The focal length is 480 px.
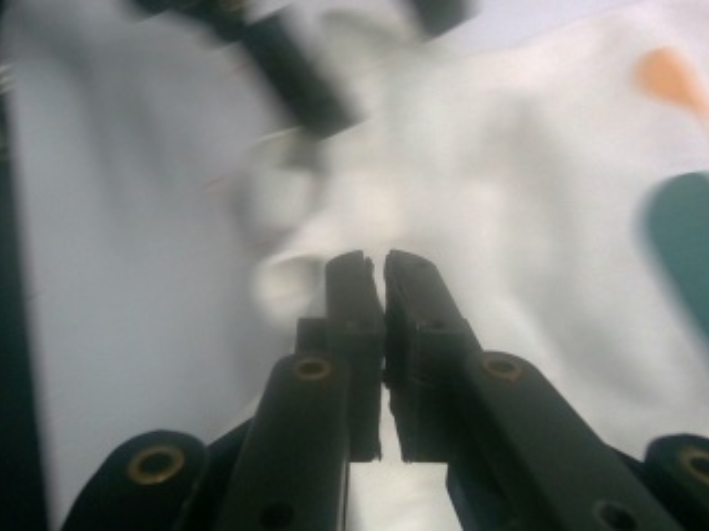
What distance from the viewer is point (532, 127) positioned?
208 millimetres

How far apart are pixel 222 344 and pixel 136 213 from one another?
0.08 m

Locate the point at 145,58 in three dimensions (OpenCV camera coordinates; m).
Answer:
(-0.116, -0.115, 0.261)

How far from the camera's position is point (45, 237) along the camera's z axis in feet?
0.67

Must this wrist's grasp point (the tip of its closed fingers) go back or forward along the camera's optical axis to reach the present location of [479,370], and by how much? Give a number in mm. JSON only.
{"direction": "back", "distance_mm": 41}

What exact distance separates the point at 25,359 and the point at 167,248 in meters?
0.07

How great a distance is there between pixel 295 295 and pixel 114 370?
7.7cm

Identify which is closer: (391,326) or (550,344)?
(391,326)

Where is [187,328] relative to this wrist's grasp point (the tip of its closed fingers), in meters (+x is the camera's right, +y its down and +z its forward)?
(-0.073, 0.020, 0.082)

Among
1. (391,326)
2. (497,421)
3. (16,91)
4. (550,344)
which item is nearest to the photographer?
(497,421)

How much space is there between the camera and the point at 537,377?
0.07m

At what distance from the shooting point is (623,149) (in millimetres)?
201

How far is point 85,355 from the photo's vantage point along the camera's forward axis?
0.18 meters

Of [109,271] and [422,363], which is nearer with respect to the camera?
[422,363]

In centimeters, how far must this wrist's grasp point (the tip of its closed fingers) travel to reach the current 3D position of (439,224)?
9.4

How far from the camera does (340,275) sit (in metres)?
0.10

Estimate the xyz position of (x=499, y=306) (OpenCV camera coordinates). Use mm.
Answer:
(56, 16, 189)

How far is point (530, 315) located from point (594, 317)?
22 millimetres

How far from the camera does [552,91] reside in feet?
0.74

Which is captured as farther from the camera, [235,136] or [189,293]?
[235,136]

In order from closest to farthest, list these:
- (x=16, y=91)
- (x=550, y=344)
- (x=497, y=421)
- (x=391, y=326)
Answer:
(x=497, y=421)
(x=391, y=326)
(x=550, y=344)
(x=16, y=91)

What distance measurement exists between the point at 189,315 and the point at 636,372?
16.9 centimetres

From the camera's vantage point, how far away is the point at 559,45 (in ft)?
0.81

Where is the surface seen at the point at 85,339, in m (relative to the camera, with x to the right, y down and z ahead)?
(-0.108, 0.030, 0.188)

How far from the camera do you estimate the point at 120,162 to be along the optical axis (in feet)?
0.75

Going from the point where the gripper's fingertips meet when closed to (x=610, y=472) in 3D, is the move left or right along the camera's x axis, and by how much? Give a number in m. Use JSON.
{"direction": "right", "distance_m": 0.024}

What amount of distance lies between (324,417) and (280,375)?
1.1 centimetres
